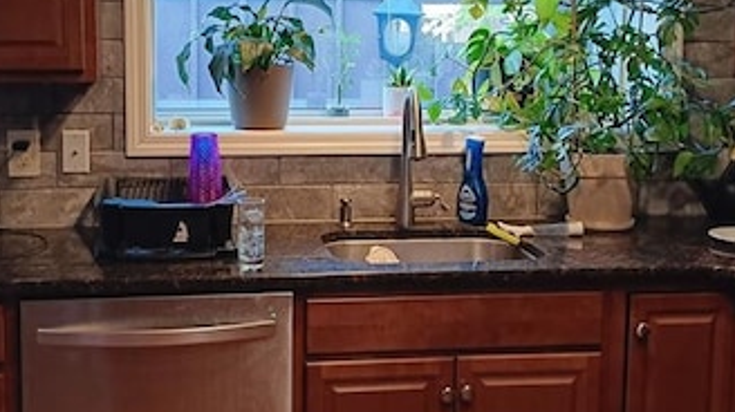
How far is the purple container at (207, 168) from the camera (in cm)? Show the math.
Edges: (205, 132), (205, 204)
Real span: about 18.6 cm
Span in the image = 204 - 132 = 72 px
Focal length: about 1080 px
Distance from the camera = focal length * real span / span in the image = 1080 * 18.6 / 72 = 279.0 cm
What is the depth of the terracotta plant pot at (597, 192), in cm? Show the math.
Edges: (601, 153), (601, 232)
Real span: about 21.9 cm
Span in the image = 232 - 153 = 79 px
Distance from the camera = focal length * real span / span in the image = 1080 * 21.9 / 79 = 299.4 cm
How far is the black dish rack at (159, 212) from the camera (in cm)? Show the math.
Edges: (94, 215), (234, 215)
Real span: about 33.4 cm
Span in the image = 234 - 94 = 140 px
Distance from the camera = focal length * real span / span in the image = 1080 * 33.4 / 140 = 257.7 cm
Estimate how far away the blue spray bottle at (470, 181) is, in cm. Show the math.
Edges: (473, 136), (473, 226)
Real span: about 25.0 cm
Span in the image = 226 - 136 = 90 px
Distance from the camera = focal length * real span / span in the image = 1080 * 25.0 / 90 = 300.0 cm
